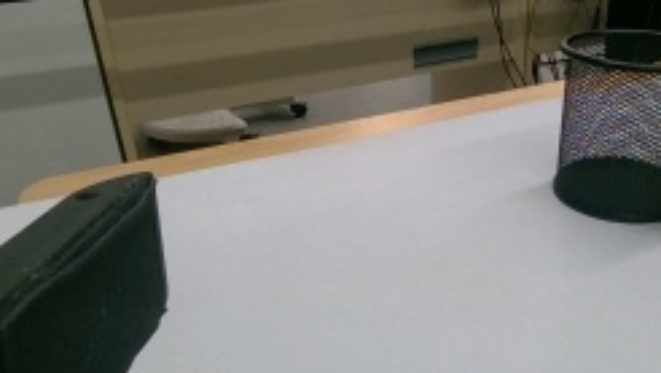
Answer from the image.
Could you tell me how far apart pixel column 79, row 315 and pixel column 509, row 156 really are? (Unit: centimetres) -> around 40 cm
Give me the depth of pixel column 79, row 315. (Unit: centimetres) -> around 7 cm
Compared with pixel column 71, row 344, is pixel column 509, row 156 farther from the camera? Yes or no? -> yes
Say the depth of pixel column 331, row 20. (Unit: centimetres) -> around 150 cm
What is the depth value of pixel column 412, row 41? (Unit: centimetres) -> around 160 cm
